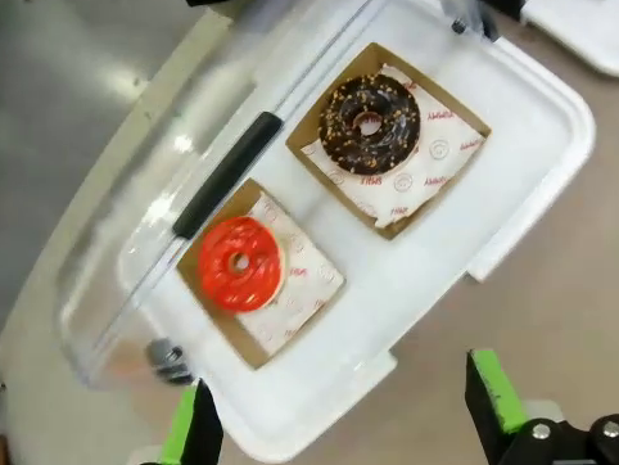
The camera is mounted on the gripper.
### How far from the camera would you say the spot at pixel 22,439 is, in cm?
172.2 cm

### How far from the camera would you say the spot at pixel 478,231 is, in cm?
38.4 cm

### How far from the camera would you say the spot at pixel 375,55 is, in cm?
41.0 cm

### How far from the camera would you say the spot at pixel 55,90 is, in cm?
198.1 cm

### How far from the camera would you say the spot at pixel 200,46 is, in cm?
53.9 cm

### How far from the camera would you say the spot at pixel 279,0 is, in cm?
47.5 cm

